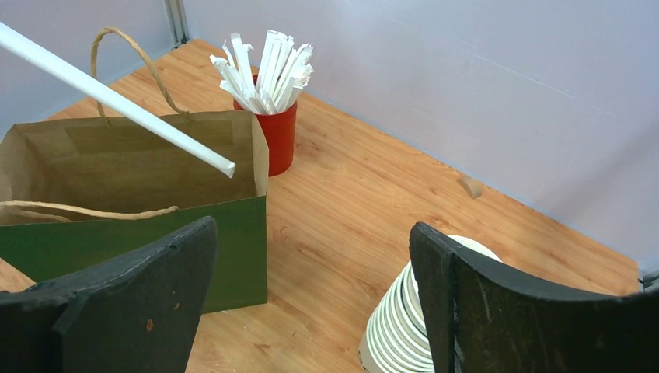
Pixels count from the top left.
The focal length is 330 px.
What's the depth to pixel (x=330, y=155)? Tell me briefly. 69 cm.
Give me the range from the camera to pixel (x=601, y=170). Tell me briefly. 57 cm.
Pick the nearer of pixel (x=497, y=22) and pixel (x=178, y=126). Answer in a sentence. Pretty sure it's pixel (x=178, y=126).
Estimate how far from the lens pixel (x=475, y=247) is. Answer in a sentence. The camera is 29 cm from pixel (x=475, y=247).
